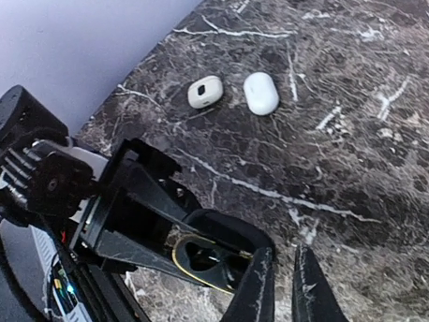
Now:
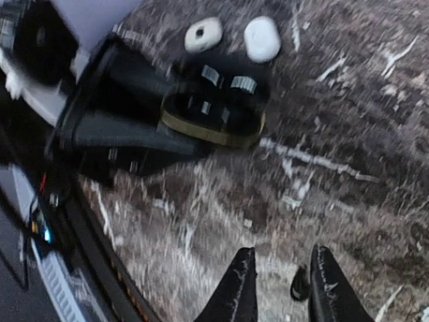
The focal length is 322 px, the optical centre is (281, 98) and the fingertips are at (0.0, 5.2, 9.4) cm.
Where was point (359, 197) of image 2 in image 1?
[363, 239]
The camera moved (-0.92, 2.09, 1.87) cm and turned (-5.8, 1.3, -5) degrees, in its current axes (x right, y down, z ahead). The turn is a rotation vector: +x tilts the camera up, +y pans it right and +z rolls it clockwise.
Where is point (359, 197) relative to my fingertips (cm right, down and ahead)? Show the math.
In image 1: (363, 239)
Lens distortion: too large to triangulate
Depth by eye ≈ 27.0 cm
Right of the camera ≈ 6.9 cm
Down from the camera ≈ 8.8 cm
From the fingertips = (right, down, depth) - fingertips = (6.9, 8.8, 27.0) - (0.0, 5.2, 9.4) = (6.9, 3.6, 17.6) cm
Between the fingers? no
